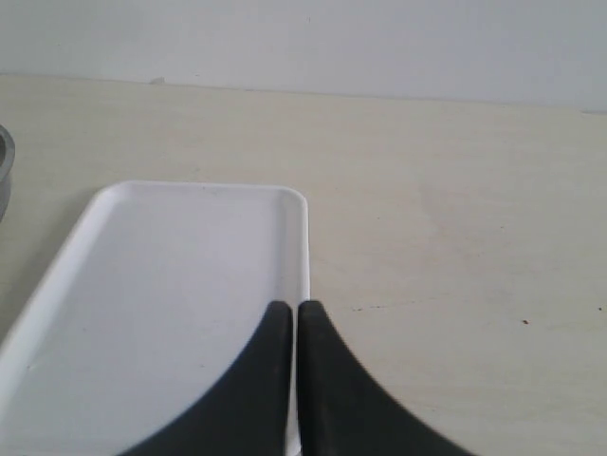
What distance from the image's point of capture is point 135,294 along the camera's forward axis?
1.193 feet

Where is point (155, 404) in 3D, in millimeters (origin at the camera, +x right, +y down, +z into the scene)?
(-91, 121, 292)

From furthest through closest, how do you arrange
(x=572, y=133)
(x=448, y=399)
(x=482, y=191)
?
1. (x=572, y=133)
2. (x=482, y=191)
3. (x=448, y=399)

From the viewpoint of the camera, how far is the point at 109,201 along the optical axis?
0.45 metres

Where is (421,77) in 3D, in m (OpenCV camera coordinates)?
(0.171, -0.187, 0.669)

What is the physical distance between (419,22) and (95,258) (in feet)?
1.62

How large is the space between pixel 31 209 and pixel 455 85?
0.56 metres

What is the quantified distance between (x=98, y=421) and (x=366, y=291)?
206 mm

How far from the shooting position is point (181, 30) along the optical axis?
64.9 centimetres

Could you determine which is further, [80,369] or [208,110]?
[208,110]

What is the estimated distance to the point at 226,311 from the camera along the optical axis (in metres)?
0.35

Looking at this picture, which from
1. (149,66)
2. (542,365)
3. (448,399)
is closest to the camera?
(448,399)

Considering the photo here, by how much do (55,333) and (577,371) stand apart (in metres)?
0.36

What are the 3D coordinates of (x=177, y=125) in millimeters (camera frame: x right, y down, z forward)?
(-158, -105, 596)

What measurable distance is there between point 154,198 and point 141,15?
0.31m

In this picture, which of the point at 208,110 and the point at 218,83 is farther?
the point at 218,83

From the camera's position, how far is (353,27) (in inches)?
24.88

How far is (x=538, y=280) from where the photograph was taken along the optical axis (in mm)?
392

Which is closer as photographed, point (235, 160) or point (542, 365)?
point (542, 365)

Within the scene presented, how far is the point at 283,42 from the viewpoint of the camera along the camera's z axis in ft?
2.13

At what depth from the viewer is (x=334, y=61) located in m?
0.66

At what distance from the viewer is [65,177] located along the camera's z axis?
49.3cm

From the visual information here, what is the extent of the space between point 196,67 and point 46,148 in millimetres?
241
